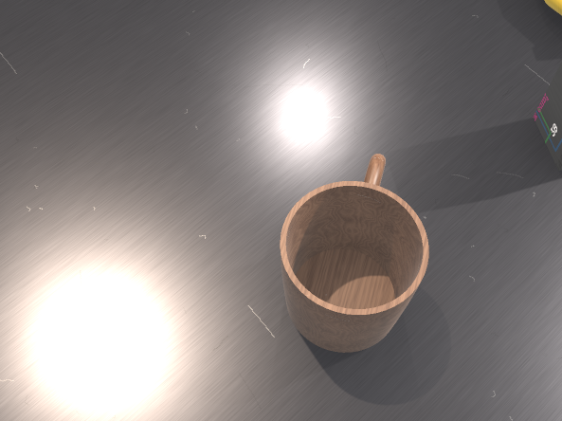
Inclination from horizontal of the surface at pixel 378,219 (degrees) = 87
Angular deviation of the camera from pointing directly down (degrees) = 29
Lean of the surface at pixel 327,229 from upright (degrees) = 4
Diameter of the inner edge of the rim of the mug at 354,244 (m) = 0.077
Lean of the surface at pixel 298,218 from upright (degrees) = 3
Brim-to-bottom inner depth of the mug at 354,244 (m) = 0.076
